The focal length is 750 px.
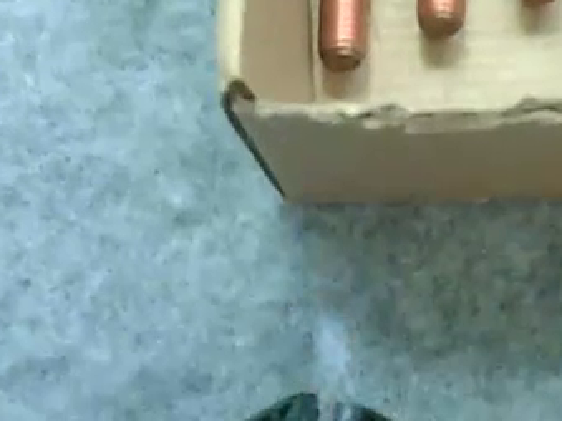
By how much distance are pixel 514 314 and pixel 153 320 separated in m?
0.072

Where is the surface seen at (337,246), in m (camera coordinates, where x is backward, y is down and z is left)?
(-0.150, 0.007, -0.011)

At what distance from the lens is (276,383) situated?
0.145 m

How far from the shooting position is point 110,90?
169 millimetres

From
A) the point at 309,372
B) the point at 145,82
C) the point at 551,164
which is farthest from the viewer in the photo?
the point at 145,82

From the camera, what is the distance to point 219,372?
147 mm

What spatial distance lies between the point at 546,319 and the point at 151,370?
0.078 m

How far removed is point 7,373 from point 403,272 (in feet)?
0.267

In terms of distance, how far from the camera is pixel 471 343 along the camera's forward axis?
0.140m

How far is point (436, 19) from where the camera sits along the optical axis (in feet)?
0.491

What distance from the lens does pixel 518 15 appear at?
0.156 m

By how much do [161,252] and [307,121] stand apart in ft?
0.203

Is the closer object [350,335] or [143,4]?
[350,335]

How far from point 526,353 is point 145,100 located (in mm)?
95

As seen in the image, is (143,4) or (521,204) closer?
(521,204)

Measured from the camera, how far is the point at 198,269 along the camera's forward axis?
0.154 meters

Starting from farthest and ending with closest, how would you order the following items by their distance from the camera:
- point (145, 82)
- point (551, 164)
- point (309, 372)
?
1. point (145, 82)
2. point (309, 372)
3. point (551, 164)

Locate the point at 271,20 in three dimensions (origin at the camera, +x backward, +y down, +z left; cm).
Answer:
(-12.5, -3.0, 0.1)

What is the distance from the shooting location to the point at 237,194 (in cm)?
15.7

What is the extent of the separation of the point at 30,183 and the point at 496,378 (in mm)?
104

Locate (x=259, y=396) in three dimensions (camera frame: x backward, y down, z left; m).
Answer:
(-0.145, 0.036, 0.004)

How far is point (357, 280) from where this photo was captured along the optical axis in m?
0.148
